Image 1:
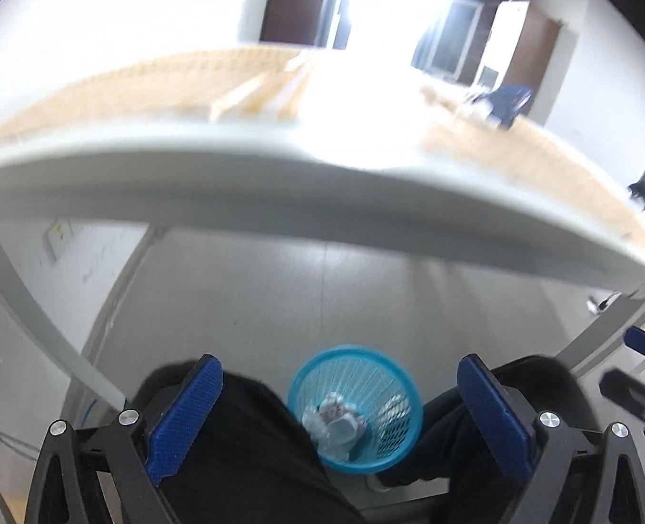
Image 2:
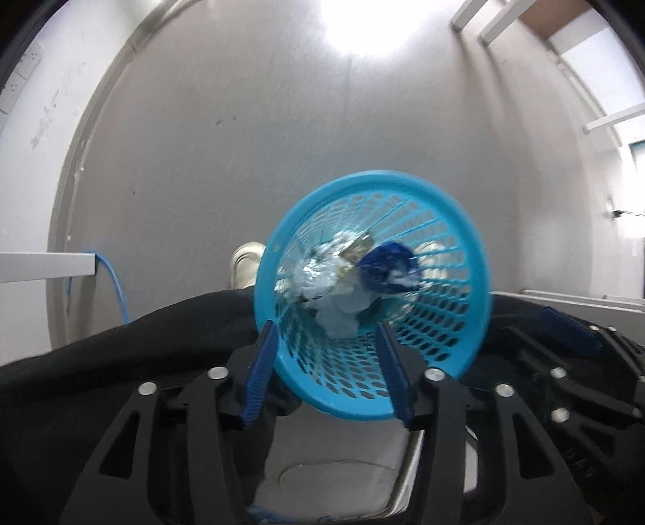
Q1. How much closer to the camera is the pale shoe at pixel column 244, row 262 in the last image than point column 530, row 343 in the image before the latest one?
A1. 59.7 cm.

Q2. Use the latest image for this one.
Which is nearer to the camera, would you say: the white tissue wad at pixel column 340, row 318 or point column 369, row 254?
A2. Point column 369, row 254.

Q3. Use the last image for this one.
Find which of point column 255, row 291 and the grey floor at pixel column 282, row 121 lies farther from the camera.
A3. The grey floor at pixel column 282, row 121.

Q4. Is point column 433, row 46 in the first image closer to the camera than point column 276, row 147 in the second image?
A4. No.

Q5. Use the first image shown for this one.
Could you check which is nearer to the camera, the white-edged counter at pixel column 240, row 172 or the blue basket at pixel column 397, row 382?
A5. The white-edged counter.

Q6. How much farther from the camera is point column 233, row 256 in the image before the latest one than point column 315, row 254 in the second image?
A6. 74.2 cm.

